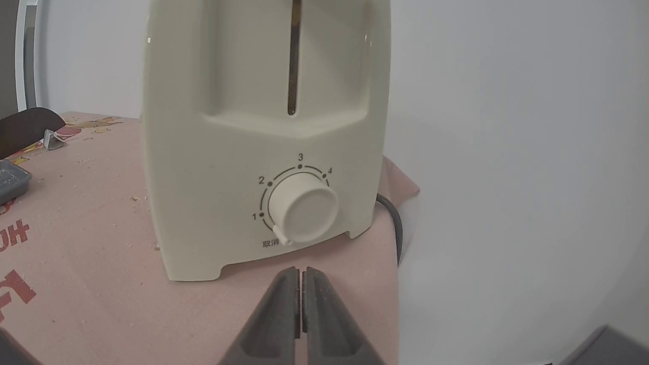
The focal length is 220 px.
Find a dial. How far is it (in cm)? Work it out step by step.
Pixel: (301, 214)
Edge pixels: (268, 214), (338, 200)
Size in the image = √((338 - 268)² + (214 - 200)²) = 71 px
Real size ≈ 3.2 cm
Distance from the camera = focal length × real size / size in the image = 220 × 3.2 / 71 = 9.9 cm
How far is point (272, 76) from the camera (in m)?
0.089
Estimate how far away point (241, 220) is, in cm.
9.4
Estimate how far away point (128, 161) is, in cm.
23.0
